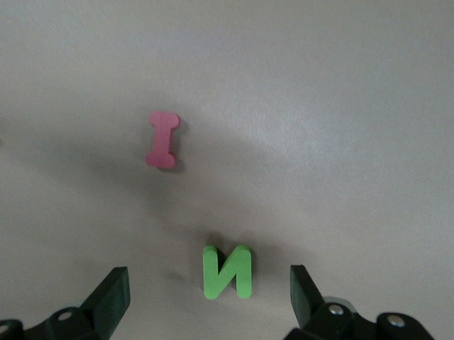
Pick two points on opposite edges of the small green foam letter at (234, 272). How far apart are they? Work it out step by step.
Actual size ≈ 2.9 cm
Edge pixels: (203, 272), (251, 272)
Apparent size = 251 - 203 = 48 px
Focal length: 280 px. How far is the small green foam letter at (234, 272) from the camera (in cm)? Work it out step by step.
Distance from the camera = focal length × actual size / apparent size = 280 × 2.9 / 48 = 16.9 cm
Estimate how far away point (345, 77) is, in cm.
16.4
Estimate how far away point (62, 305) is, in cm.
17.4
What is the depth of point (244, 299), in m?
0.176
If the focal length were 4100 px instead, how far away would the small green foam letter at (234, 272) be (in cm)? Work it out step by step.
Distance from the camera = focal length × actual size / apparent size = 4100 × 2.9 / 48 = 247.7 cm
